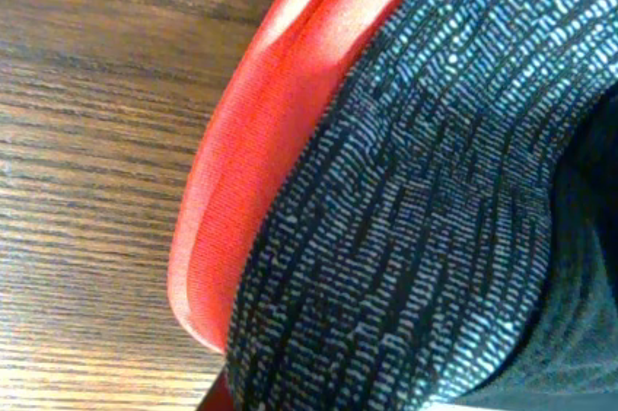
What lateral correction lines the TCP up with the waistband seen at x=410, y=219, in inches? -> Should be 0.7 in to the right.
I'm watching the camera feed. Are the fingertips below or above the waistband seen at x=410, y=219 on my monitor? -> The fingertips appear below the waistband seen at x=410, y=219 in the image.
